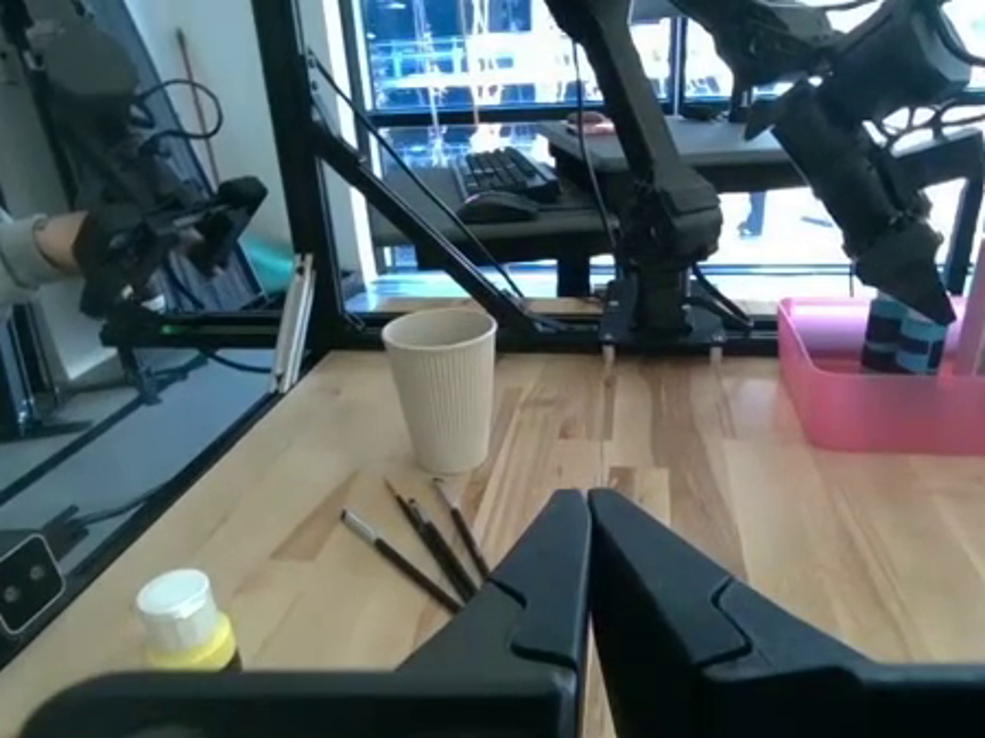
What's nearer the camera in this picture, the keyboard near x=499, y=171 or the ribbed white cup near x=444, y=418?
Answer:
The ribbed white cup is nearer the lens.
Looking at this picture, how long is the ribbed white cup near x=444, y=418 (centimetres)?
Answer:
About 12.3 cm.
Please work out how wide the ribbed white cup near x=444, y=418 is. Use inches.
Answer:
My estimate is 2.6 in.
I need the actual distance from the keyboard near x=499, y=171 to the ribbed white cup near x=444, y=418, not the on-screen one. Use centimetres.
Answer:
Approximately 81.7 cm.
